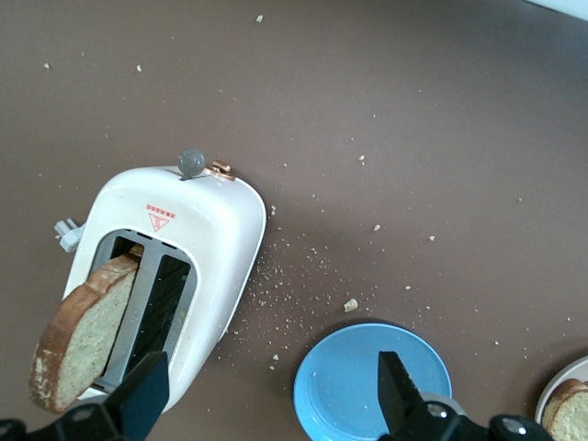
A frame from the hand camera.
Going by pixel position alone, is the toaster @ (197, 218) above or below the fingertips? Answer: above
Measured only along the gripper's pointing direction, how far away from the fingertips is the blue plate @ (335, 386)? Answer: 29.0 cm
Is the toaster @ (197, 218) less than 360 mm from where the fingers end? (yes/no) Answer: yes
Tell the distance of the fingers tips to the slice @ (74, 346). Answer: 16.4 cm
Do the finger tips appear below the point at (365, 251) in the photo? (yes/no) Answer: yes
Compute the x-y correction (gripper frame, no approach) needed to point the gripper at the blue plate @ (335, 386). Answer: 6.1 cm right, 17.8 cm down
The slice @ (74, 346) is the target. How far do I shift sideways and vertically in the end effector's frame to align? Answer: 14.3 cm left, 2.9 cm down
